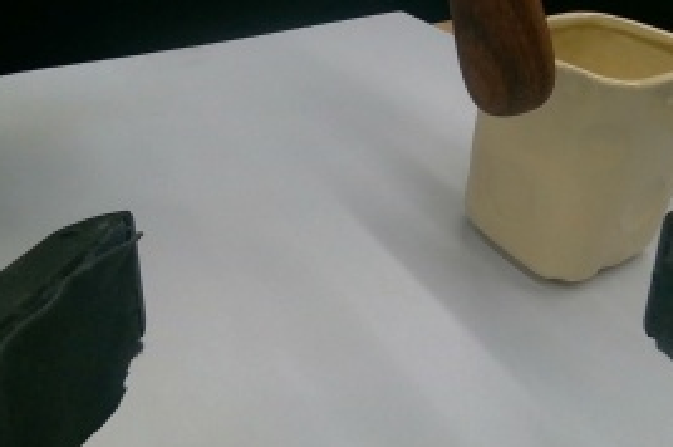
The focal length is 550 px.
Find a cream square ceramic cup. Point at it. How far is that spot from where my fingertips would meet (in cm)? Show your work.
Where the fingertips would meet: at (391, 227), depth ~ 11.2 cm
Cream square ceramic cup: at (581, 161), depth ~ 22.8 cm
Ahead = object depth - fingertip depth = 22.8 - 11.2 = 11.6 cm
Right of the fingertips ~ 8.9 cm
Down from the fingertips ~ -2.1 cm
Distance = sqrt(ahead**2 + right**2 + down**2) = sqrt(11.6**2 + 8.9**2 + (-2.1)**2) = 14.8 cm
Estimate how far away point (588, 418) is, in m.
0.211
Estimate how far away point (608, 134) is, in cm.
21.8
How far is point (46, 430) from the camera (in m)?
0.065
